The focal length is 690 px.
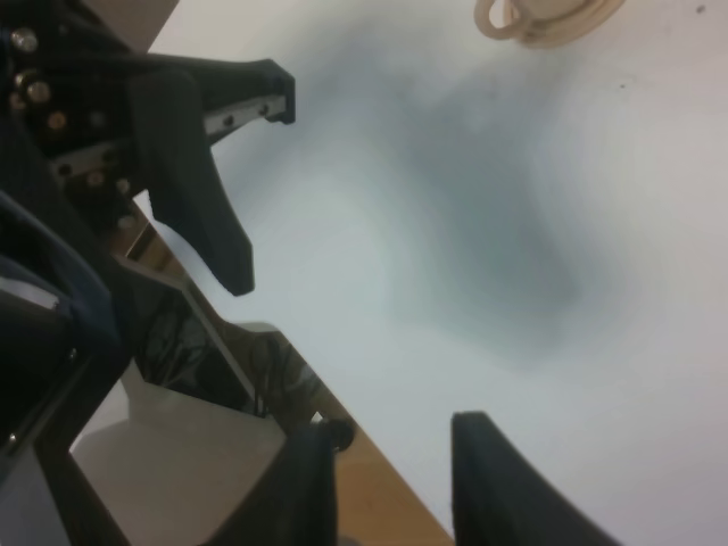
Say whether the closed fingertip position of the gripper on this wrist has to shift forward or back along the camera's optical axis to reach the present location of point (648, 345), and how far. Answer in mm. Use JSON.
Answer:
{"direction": "forward", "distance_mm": 169}

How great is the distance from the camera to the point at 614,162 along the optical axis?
0.325 meters

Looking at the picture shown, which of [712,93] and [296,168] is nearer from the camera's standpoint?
[712,93]

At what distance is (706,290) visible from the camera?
282 mm

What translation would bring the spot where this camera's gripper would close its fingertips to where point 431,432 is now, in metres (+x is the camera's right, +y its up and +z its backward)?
(0.029, -0.048, -0.220)

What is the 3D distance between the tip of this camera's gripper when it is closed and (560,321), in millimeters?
214

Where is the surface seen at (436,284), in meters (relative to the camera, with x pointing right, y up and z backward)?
(0.037, -0.006, -0.368)

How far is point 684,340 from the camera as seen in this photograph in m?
0.281

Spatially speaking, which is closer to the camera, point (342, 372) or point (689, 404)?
point (689, 404)

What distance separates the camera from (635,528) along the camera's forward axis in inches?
10.69

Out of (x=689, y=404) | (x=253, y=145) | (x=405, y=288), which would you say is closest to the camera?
(x=689, y=404)

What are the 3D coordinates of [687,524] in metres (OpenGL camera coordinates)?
(0.120, -0.094, -0.261)

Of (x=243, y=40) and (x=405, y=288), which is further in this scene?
(x=243, y=40)

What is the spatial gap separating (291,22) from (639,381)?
385mm

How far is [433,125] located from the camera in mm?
407

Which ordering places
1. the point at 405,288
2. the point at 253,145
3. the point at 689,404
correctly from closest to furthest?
the point at 689,404 → the point at 405,288 → the point at 253,145

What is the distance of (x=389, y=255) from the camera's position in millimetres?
396

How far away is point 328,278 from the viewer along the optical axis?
1.384 ft

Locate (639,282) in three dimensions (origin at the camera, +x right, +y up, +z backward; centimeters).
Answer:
(11.7, -0.4, -30.0)

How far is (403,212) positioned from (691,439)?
0.194 metres

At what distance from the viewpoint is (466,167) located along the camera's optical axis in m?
0.381

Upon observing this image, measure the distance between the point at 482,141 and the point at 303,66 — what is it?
0.187 m

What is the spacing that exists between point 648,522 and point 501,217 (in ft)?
0.515

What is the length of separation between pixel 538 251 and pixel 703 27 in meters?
0.124

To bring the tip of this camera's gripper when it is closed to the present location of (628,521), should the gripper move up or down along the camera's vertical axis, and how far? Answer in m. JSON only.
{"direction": "down", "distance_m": 0.067}

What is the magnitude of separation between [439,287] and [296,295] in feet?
0.357

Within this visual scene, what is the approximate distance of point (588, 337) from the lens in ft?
1.004
